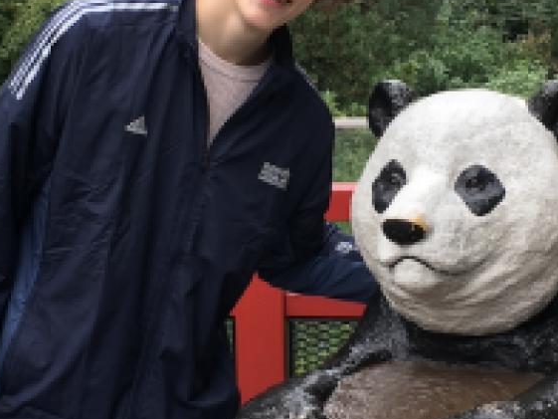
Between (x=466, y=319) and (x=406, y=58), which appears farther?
(x=406, y=58)

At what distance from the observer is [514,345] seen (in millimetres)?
2017

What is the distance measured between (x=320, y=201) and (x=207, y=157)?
0.35m

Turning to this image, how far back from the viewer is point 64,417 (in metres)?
1.98

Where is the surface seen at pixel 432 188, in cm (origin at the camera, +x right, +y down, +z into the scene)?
(27, -4, 181)

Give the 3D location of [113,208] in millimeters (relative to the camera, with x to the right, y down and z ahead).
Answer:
(-309, -2, 1915)

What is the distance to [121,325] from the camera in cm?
197

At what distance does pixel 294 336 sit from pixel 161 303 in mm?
993

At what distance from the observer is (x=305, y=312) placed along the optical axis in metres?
2.85

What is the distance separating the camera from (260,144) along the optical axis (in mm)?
2013

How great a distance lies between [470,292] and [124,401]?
0.70 m

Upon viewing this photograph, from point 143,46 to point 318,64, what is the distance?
21.7 feet

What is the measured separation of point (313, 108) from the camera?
212 centimetres

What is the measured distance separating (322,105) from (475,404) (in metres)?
0.69

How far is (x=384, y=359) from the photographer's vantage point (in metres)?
2.13

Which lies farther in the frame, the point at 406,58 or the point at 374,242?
the point at 406,58

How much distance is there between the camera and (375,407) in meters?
1.92

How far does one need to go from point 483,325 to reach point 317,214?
46 centimetres

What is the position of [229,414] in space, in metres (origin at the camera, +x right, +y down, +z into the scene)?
(-0.11, 0.44, 2.21)

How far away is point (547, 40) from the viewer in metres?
11.1
